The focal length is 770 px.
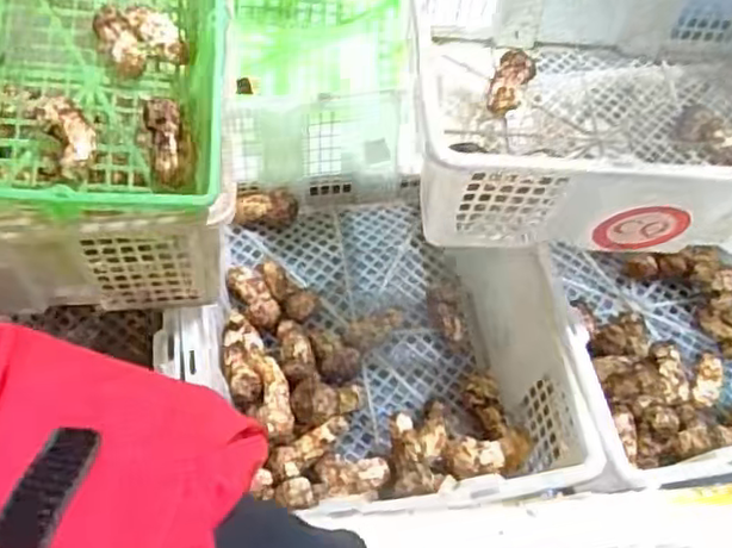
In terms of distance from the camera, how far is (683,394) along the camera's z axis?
859 mm

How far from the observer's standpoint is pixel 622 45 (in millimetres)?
918

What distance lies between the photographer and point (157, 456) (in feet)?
0.815

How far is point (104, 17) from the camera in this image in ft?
2.278

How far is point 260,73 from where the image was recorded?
3.321ft

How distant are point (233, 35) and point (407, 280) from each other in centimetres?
40.7

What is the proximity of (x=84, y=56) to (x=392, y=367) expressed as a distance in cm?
44.9

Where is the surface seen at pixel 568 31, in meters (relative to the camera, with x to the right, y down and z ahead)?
(0.236, -0.283, 0.903)

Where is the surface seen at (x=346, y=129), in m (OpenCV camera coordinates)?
(-0.024, -0.173, 0.926)

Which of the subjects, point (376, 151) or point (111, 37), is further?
point (376, 151)

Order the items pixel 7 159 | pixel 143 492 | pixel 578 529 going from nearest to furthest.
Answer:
1. pixel 143 492
2. pixel 578 529
3. pixel 7 159

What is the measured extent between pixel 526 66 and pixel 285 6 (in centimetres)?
36.7

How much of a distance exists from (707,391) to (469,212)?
378 millimetres

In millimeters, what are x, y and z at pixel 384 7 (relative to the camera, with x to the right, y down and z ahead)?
(25, -355, 1033)

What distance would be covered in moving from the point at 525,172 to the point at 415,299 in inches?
12.55

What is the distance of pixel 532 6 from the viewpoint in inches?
34.41

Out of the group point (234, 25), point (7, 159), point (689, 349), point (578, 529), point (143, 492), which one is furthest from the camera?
point (234, 25)

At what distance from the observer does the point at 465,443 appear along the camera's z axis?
0.786m

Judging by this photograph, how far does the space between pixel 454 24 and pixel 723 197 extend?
371mm

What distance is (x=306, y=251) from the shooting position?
0.950 metres

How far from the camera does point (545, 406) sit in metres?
0.770

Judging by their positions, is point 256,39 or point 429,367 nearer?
point 429,367

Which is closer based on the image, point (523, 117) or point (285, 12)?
point (523, 117)
